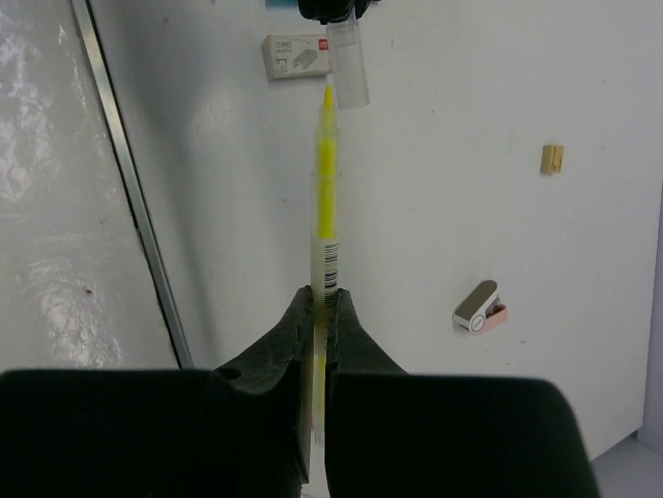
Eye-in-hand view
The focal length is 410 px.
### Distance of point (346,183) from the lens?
38.3 centimetres

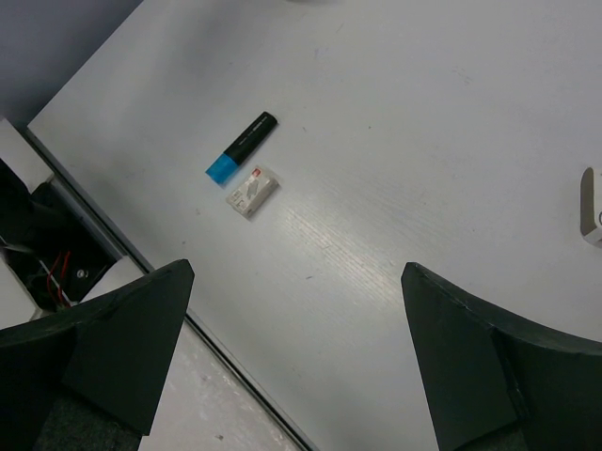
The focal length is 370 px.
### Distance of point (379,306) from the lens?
34.2 centimetres

